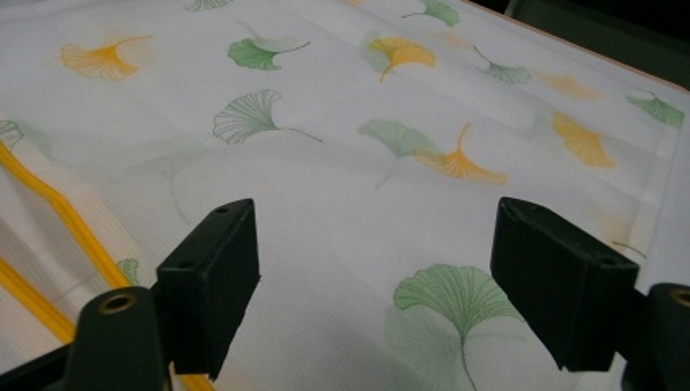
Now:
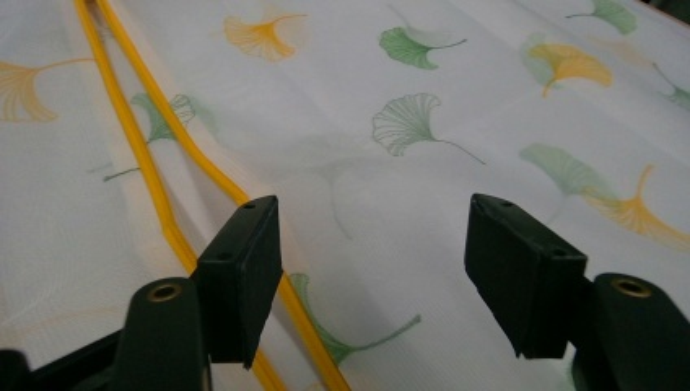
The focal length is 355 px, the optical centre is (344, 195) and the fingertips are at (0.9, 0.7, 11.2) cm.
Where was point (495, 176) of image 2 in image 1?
[332, 151]
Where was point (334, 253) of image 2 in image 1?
[167, 236]
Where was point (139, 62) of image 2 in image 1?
out of view
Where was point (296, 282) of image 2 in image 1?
[125, 268]
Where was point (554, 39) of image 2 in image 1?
[387, 34]
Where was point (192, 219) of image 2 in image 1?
[18, 234]
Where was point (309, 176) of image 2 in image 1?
[146, 174]
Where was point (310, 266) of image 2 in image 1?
[140, 251]
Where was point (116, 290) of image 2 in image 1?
out of view
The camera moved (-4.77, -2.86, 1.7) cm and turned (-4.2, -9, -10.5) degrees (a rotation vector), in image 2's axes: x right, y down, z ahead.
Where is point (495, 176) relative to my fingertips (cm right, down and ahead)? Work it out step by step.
In image 1: (332, 151)
Lens distortion: small
Without the rotation = (332, 151) rotated by (4.2, 9, 10.5) degrees = (399, 128)
Shift in x = 399 - 495 = -96 px
Pixels from centre = 399 - 344 = 55 px
Depth = (focal length * move right - pixels from centre * move ahead) / shift = (355 * (-4.77) - 55 * 1.7) / (-96) = (-1693.35 - 93.5) / (-96) = -1786.85 / (-96) = 18.6 cm
Right of the camera = (x - centre x) * depth / focal length = (495 - 344) * 18.6 / 355 = 7.9 cm
Down from the camera = (y - centre y) * depth / focal length = (176 - 195) * 18.6 / 355 = -1.0 cm
From the fingertips = (right, down, depth) - fingertips = (7.9, -1.0, 18.6) - (0.9, 0.7, 11.2) = (7.0, -1.7, 7.4) cm
Between the fingers? no
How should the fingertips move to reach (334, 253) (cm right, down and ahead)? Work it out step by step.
In image 1: (167, 236)
Lens distortion: small
Without the rotation = (167, 236) rotated by (4.2, 9, 10.5) degrees = (230, 182)
Shift in x = 230 - 334 = -104 px
Pixels from centre = 230 - 344 = -114 px
Depth = (focal length * move right - pixels from centre * move ahead) / shift = (355 * (-4.77) - (-114) * 1.7) / (-104) = (-1693.35 - (-193.8)) / (-104) = -1499.55 / (-104) = 14.4 cm
Right of the camera = (x - centre x) * depth / focal length = (334 - 344) * 14.4 / 355 = -0.4 cm
Down from the camera = (y - centre y) * depth / focal length = (253 - 195) * 14.4 / 355 = 2.4 cm
From the fingertips = (right, down, depth) - fingertips = (-0.4, 2.4, 14.4) - (0.9, 0.7, 11.2) = (-1.3, 1.7, 3.2) cm
Between the fingers? no
